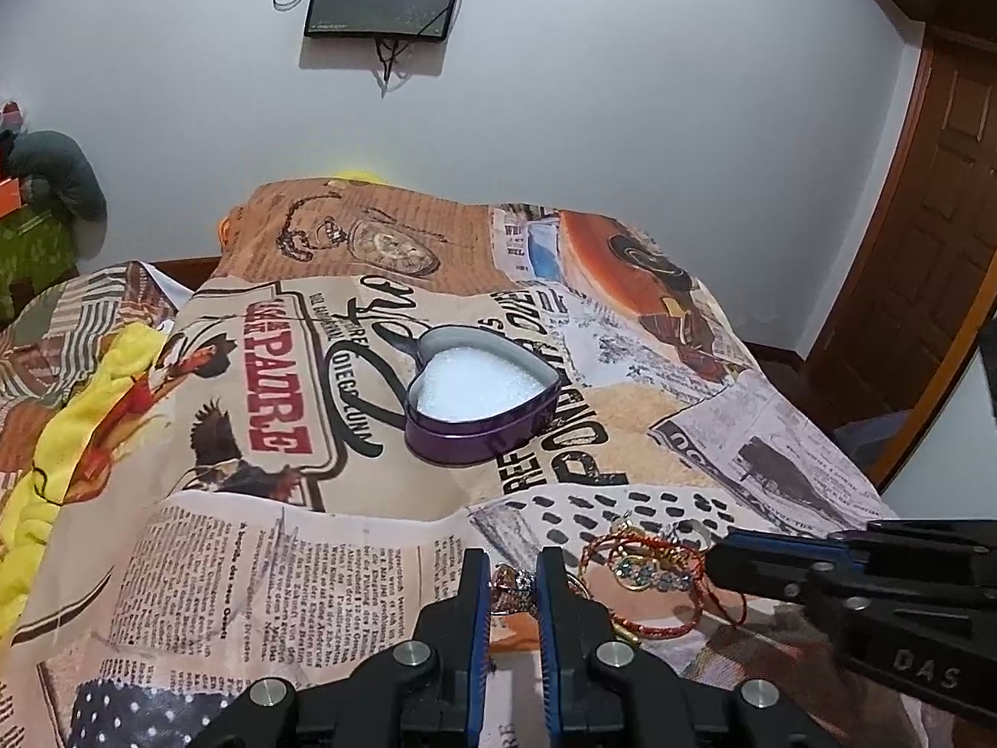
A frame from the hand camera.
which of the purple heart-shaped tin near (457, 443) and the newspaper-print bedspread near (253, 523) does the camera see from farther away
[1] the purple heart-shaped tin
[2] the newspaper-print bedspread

[1]

